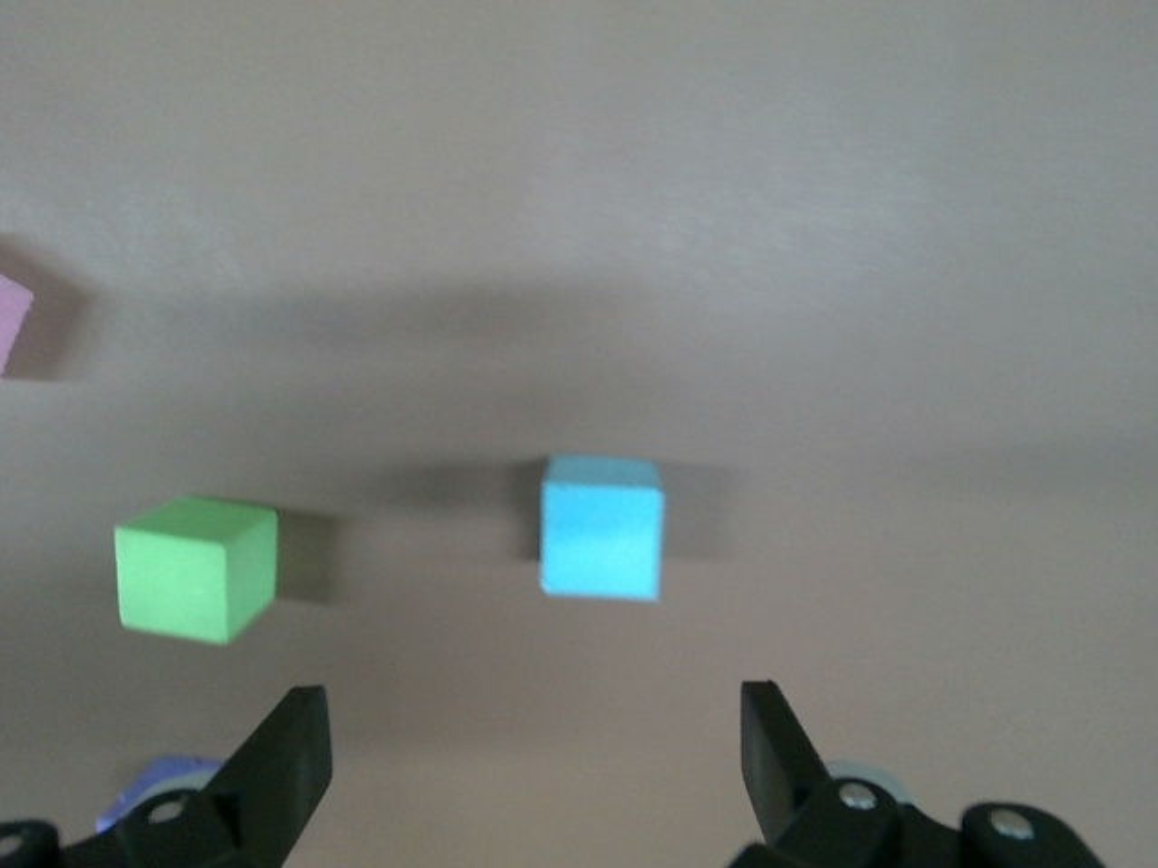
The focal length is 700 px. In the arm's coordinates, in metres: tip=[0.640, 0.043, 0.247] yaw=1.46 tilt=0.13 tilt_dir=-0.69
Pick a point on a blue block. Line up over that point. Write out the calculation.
Blue block: pixel (601, 501)
Spot straight below the gripper: (590, 443)
Offset right in the image: about 0.008 m
Offset up in the image: about -0.015 m
Image right, in the arm's axes = (cos(yaw), sin(yaw)) = (cos(1.46), sin(1.46)) = (0.111, 0.994)
Image up, in the arm's axes = (-sin(yaw), cos(yaw)) = (-0.994, 0.111)
Move = offset right * image right + offset up * image up = 0.008 * (0.111, 0.994) + (-0.015) * (-0.994, 0.111) = (0.016, 0.006) m
New position = tip + move = (0.640, 0.043) + (0.016, 0.006) = (0.656, 0.049) m
Distance to move = sqrt(0.016^2 + 0.006^2) = 0.017 m
Already lined up (within 0.02 m)? 0.017 < 0.02, so yes
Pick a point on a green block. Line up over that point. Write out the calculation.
Green block: pixel (194, 559)
Spot straight below the gripper: (590, 443)
Offset right in the image: about -0.209 m
Offset up in the image: about -0.049 m
Image right, in the arm's axes = (cos(yaw), sin(yaw)) = (cos(1.46), sin(1.46)) = (0.111, 0.994)
Image up, in the arm's axes = (-sin(yaw), cos(yaw)) = (-0.994, 0.111)
Move = offset right * image right + offset up * image up = -0.209 * (0.111, 0.994) + (-0.049) * (-0.994, 0.111) = (0.026, -0.213) m
New position = tip + move = (0.640, 0.043) + (0.026, -0.213) = (0.666, -0.170) m
Distance to move = sqrt(0.026^2 + (-0.213)^2) = 0.215 m
Already lined up (within 0.02 m)? 0.215 >= 0.02, so no
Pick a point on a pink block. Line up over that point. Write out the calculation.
Pink block: pixel (13, 297)
Spot straight below the gripper: (590, 443)
Offset right in the image: about -0.326 m
Offset up in the image: about 0.089 m
Image right, in the arm's axes = (cos(yaw), sin(yaw)) = (cos(1.46), sin(1.46)) = (0.111, 0.994)
Image up, in the arm's axes = (-sin(yaw), cos(yaw)) = (-0.994, 0.111)
Move = offset right * image right + offset up * image up = -0.326 * (0.111, 0.994) + 0.089 * (-0.994, 0.111) = (-0.125, -0.314) m
New position = tip + move = (0.640, 0.043) + (-0.125, -0.314) = (0.515, -0.271) m
Distance to move = sqrt((-0.125)^2 + (-0.314)^2) = 0.338 m
Already lined up (within 0.02 m)? 0.338 >= 0.02, so no
